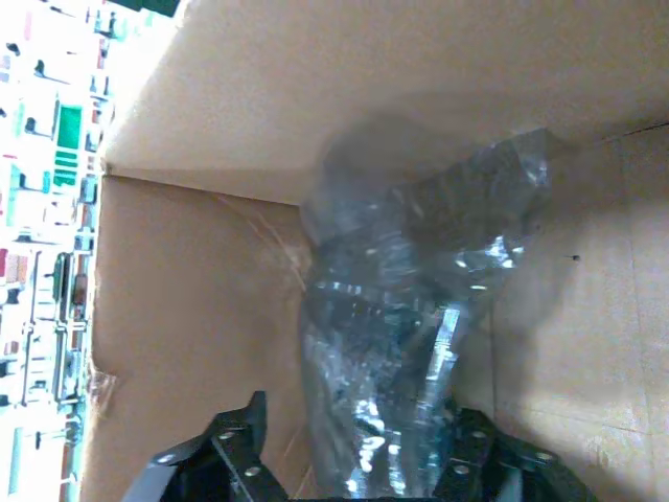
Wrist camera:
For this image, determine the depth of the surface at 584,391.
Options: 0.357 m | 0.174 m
0.174 m
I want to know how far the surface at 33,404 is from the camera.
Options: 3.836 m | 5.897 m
5.897 m
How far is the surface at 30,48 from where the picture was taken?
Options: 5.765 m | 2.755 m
5.765 m
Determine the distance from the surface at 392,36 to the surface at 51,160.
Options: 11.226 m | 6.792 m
6.792 m
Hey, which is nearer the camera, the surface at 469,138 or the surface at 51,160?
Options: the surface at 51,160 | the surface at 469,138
the surface at 469,138
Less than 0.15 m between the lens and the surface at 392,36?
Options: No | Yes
Yes
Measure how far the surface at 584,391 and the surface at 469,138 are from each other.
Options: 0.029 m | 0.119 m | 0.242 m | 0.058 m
0.119 m
